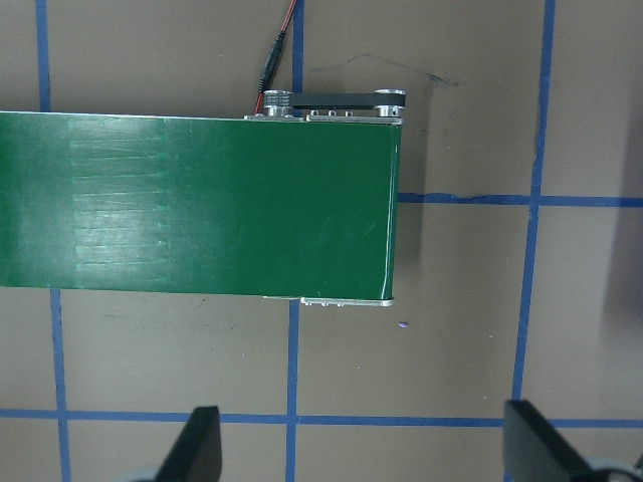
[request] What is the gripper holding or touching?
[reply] Nothing that can be seen
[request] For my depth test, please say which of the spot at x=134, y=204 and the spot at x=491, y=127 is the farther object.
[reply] The spot at x=491, y=127
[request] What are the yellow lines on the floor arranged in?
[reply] The lines on the floor are blue, not yellow, and they form a grid.
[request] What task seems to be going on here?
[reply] No clear task can be made out, as the camera just looks down at a conveyor with no items on it.
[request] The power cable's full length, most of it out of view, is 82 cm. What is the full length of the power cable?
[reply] The power cable's full length is 82 cm.
